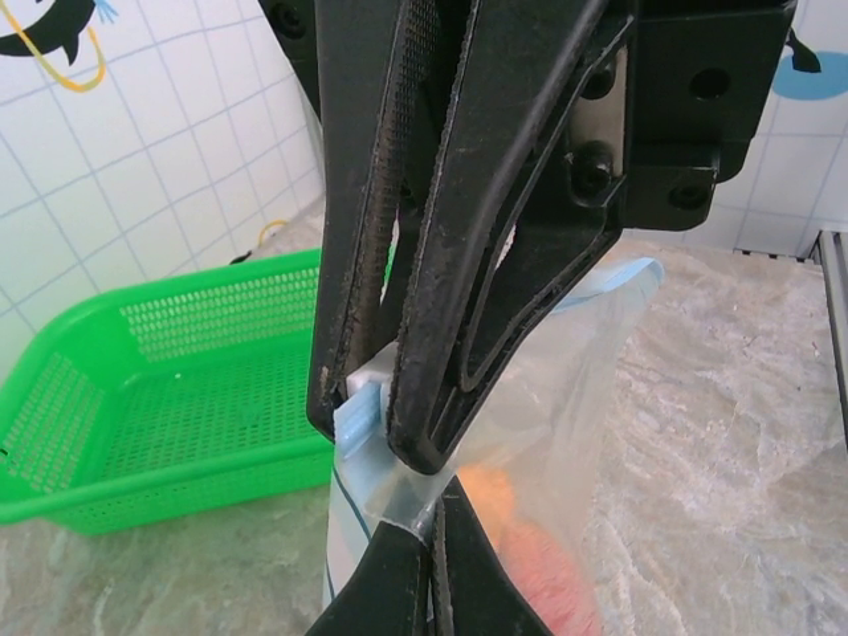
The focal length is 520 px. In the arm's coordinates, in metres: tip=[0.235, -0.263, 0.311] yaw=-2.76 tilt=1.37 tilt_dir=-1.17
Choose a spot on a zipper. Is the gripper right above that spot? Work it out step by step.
Zipper: pixel (354, 431)
Going straight down, the gripper lands at: (429, 499)
Gap right in the picture ≈ -0.008 m
Gap up in the picture ≈ -0.006 m (measured in the arm's xy plane; from this camera angle, the point appears above the landing spot)
Picture right, in the arm's axes = (cos(yaw), sin(yaw)) = (cos(-2.76), sin(-2.76)) = (-0.928, -0.372)
Picture up, in the arm's axes = (-sin(yaw), cos(yaw)) = (0.372, -0.928)
Move = gap right · picture right + gap up · picture up = -0.008 · (-0.928, -0.372) + (-0.006) · (0.372, -0.928) = (0.005, 0.009) m
Target = tip + move = (0.235, -0.263) + (0.005, 0.009) = (0.240, -0.254) m
Distance to move = √(0.005² + 0.009²) = 0.010 m
Lined up (within 0.02 m)? 0.010 < 0.02, so yes
